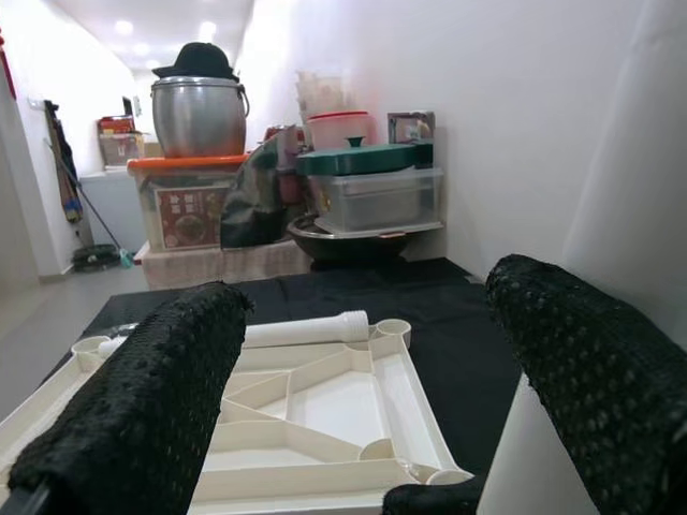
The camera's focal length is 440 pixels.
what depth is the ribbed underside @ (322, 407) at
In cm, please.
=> about 49.5 centimeters
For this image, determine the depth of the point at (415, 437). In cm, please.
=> about 42.6 centimeters
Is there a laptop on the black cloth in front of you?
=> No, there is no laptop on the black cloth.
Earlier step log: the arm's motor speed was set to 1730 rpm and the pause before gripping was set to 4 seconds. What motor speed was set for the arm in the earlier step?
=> The arm's motor speed was set to 1730 rpm.
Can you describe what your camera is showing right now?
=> Two black mesh-covered gripper fingers are in front of a cream plastic panel with raised ribs and a white tube, on a black cloth, with storage boxes, a metal pot and other household items behind.
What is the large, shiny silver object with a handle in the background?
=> It is a metal pot.
